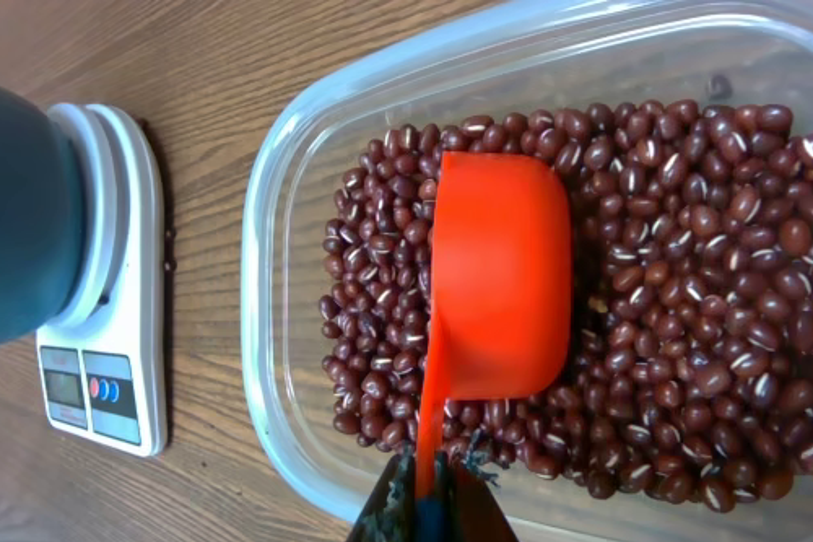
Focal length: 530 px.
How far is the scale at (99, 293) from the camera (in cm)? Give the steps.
Physical size ~ 21.5 cm
Opposite edges: (97, 104), (102, 442)
Apparent size = sqrt((102 - 97)**2 + (442 - 104)**2) = 338 px
Depth = focal length * physical size / apparent size = 530 * 21.5 / 338 = 33.7 cm
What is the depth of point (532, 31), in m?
0.104
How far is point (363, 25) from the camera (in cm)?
23.3
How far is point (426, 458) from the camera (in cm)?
8.7
